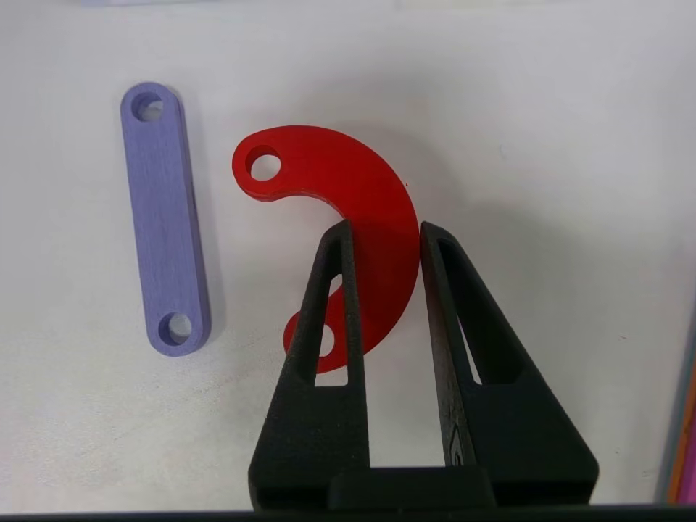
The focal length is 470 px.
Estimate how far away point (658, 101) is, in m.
0.151
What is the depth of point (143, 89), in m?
0.148
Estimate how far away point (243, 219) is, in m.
0.153
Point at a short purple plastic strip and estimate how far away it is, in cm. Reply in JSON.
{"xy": [164, 218], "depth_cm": 14.4}
